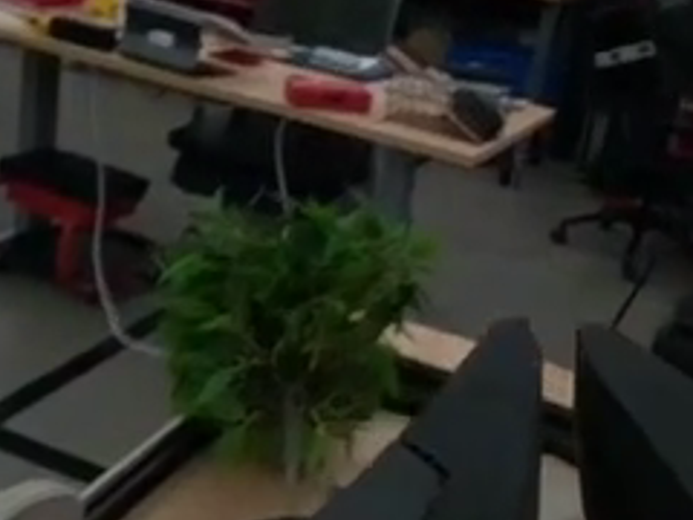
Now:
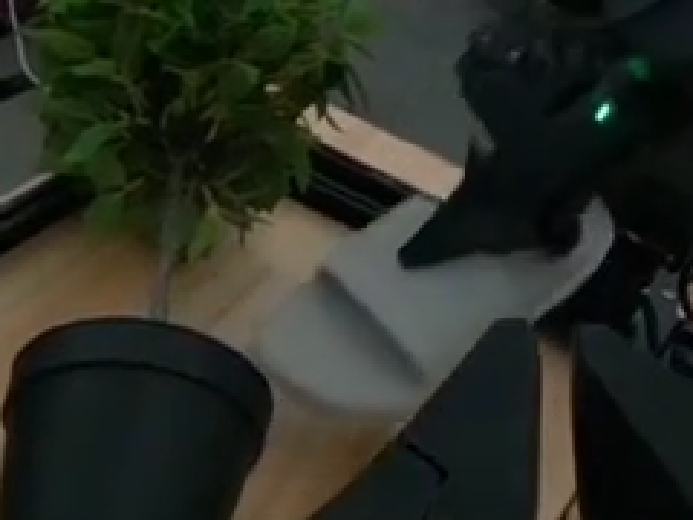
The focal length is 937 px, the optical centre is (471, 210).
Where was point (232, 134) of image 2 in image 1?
[329, 360]
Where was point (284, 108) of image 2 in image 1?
[368, 330]
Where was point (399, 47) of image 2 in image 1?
[457, 253]
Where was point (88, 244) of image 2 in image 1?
[219, 473]
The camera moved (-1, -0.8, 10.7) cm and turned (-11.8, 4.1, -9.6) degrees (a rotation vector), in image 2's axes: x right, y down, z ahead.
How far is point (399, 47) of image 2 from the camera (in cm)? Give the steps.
Match in image 1: (457, 253)
Lens distortion: small
Corrected for the turn = (457, 253) rotated by (11.8, -4.1, 9.6) degrees = (399, 51)
Shift in y = 51 - 47 = 4 px, too small to triangulate
Depth ~ 350.0 cm
